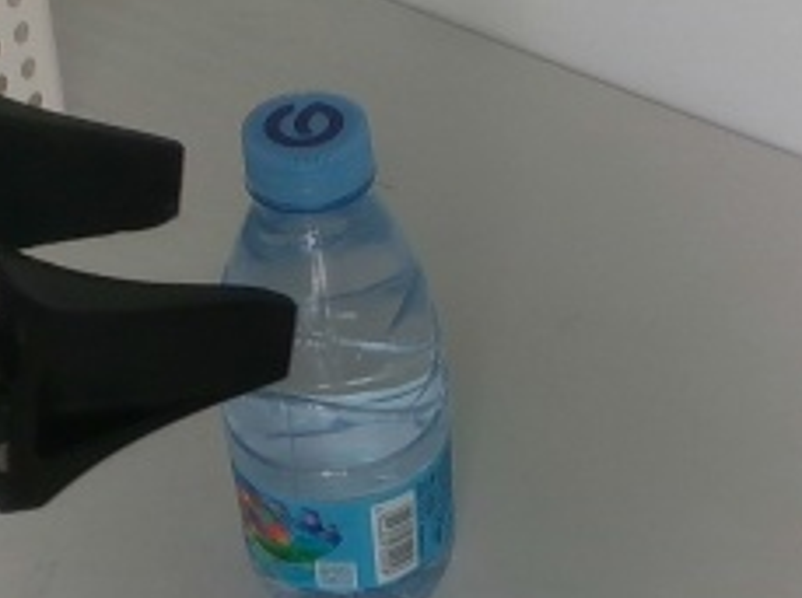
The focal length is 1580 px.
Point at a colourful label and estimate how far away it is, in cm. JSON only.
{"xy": [337, 547], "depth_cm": 44.8}
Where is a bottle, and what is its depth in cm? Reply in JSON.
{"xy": [337, 435], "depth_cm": 42.1}
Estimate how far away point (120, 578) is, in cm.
49.9
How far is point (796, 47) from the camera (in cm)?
61.5
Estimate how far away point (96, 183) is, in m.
0.402
